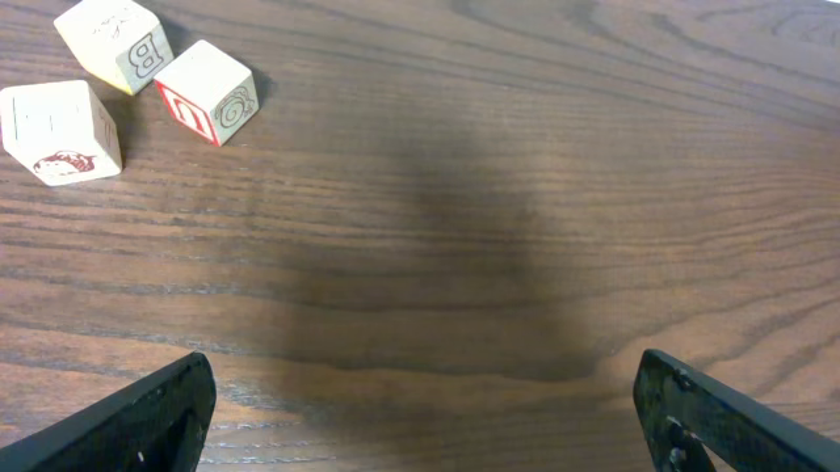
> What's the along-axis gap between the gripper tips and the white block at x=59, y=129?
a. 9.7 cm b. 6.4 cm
a. 9.7 cm
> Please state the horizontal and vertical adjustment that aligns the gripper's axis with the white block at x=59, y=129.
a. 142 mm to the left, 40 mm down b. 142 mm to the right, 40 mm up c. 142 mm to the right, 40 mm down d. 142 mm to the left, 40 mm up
d. 142 mm to the left, 40 mm up
